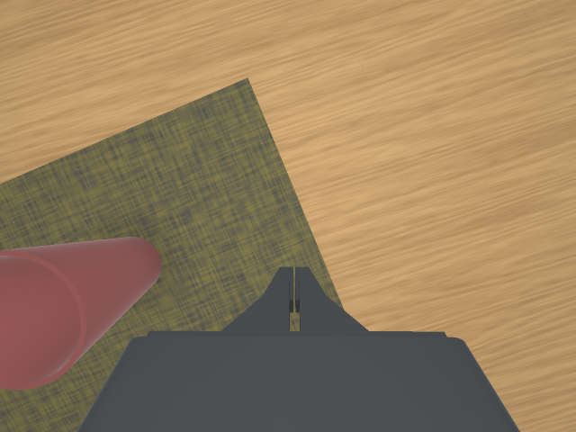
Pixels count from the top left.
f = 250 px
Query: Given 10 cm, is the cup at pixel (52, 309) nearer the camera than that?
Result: no
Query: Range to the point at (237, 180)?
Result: 24.2 cm
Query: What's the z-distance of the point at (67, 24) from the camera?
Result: 22.8 cm
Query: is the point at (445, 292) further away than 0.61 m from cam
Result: no
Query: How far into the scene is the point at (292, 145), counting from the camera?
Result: 24.1 cm
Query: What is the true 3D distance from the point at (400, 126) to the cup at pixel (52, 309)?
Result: 32.8 cm
